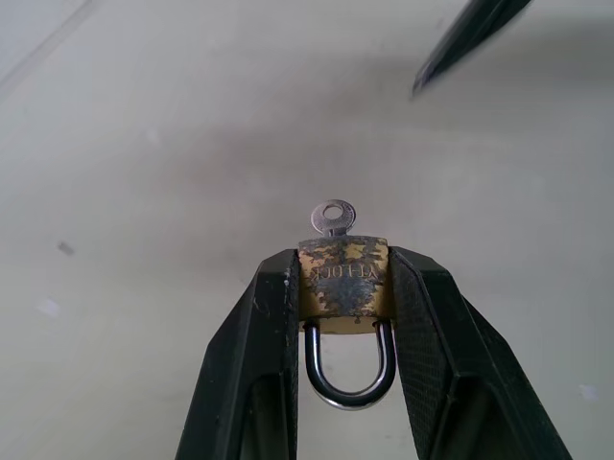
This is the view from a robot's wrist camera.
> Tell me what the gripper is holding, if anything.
A worn brass padlock with a key in it
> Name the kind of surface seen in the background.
A plain, pale grey surface
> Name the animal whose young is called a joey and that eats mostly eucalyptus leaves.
The koala
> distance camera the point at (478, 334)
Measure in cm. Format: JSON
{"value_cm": 6.5}
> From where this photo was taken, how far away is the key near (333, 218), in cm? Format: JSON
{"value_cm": 10.9}
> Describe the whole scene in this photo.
Two black gripper fingers hold a worn, brass-coloured padlock with a key in it, its silver shackle pointing toward the bottom of the photo. Behind it is a plain, pale grey surface with a few small marks. A blurry, dark pointed object enters from the top right.
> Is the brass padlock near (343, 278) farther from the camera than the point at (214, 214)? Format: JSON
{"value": false}
